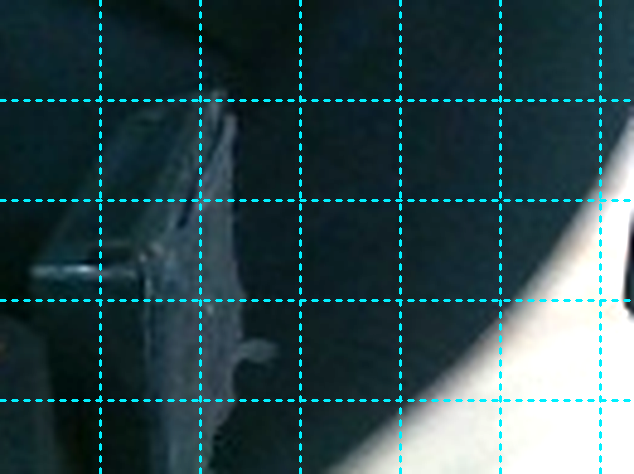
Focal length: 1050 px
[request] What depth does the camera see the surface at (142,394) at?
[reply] roughly 7.7 cm
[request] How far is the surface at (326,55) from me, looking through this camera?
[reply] roughly 20.9 cm
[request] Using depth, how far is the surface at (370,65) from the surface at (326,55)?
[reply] roughly 0.9 cm
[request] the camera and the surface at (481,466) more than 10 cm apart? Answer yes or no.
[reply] yes
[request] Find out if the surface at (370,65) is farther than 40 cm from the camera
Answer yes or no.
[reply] no
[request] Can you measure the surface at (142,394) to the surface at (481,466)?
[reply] roughly 12.6 cm
